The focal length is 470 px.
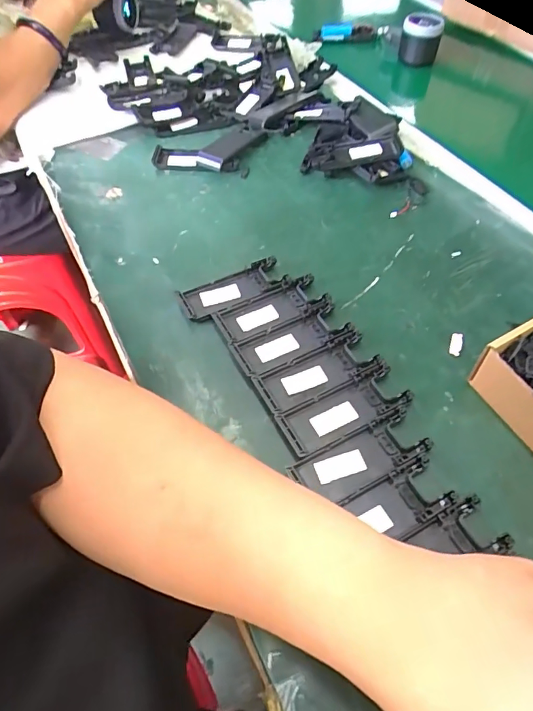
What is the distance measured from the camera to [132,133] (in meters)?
0.60

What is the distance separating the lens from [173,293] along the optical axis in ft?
1.44

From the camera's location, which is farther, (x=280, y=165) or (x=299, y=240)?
(x=280, y=165)

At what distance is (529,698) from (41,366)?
0.31 m

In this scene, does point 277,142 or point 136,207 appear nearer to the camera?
point 136,207

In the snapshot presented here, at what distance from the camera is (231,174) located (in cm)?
54.8

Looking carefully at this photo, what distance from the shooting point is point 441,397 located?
1.214 feet

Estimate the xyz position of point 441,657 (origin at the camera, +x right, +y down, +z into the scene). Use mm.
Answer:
(73, 126, 196)

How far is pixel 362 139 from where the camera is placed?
1.737 ft

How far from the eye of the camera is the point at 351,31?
2.317 ft

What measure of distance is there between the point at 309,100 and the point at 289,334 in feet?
1.17

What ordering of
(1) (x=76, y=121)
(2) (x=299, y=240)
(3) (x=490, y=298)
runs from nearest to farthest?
(3) (x=490, y=298), (2) (x=299, y=240), (1) (x=76, y=121)

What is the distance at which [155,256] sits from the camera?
1.538ft

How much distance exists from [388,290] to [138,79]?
46.1 cm

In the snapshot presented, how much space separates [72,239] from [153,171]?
0.14m

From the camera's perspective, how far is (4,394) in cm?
26.0

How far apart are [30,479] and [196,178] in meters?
0.40

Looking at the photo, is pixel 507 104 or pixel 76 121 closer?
pixel 76 121

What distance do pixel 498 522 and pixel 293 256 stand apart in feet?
0.94

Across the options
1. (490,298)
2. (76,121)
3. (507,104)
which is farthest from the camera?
(507,104)

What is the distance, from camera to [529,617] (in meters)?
0.20

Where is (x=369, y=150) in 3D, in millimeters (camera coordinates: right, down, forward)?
(116, -232, 525)

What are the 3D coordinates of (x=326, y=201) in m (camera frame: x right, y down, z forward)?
(0.066, -0.169, 0.509)
